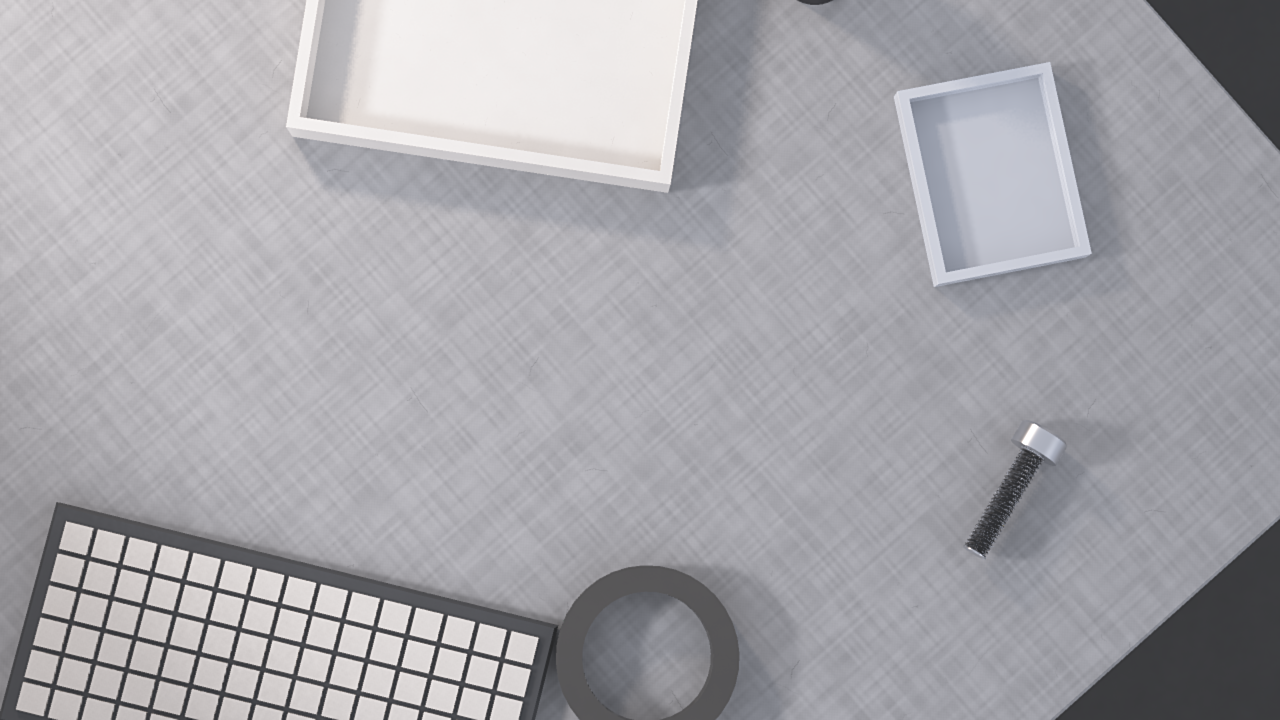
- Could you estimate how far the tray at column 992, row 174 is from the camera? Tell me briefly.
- Approximately 1.41 meters.
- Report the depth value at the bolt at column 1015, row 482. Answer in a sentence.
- The camera is 1.37 meters from the bolt at column 1015, row 482.
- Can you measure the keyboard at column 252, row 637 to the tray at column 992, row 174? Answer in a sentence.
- My estimate is 0.52 meters.
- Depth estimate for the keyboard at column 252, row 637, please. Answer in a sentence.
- The camera is 1.35 meters from the keyboard at column 252, row 637.
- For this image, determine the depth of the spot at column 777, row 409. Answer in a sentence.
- I'd say 1.39 meters.
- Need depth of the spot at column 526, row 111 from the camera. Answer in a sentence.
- I'd estimate 1.40 meters.
